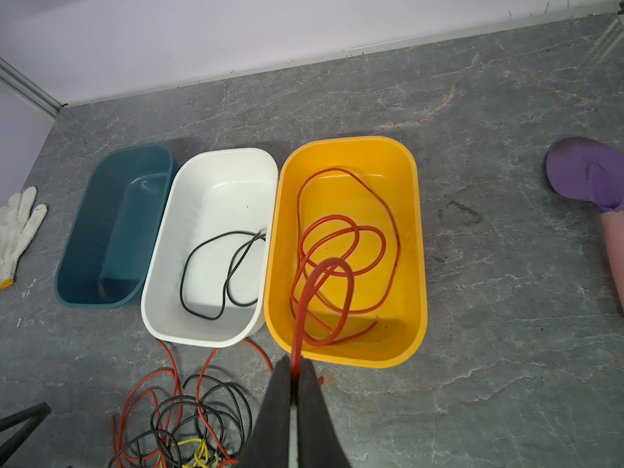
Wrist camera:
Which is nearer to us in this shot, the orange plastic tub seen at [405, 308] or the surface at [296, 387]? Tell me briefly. The surface at [296, 387] is nearer.
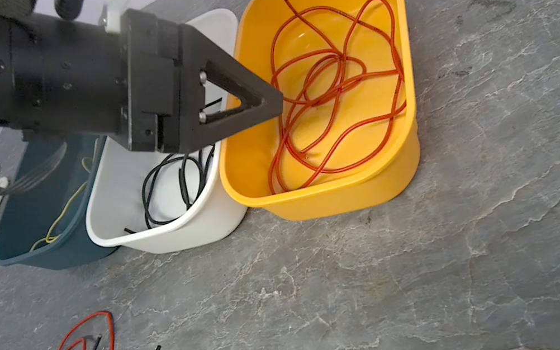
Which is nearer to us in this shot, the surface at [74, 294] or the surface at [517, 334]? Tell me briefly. The surface at [517, 334] is nearer.
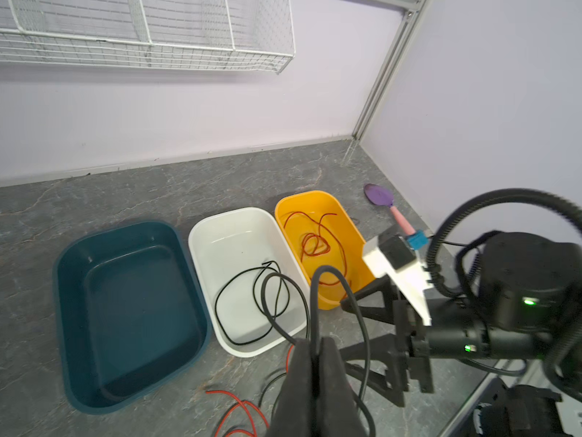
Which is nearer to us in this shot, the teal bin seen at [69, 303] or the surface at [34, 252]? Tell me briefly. The teal bin seen at [69, 303] is nearer.
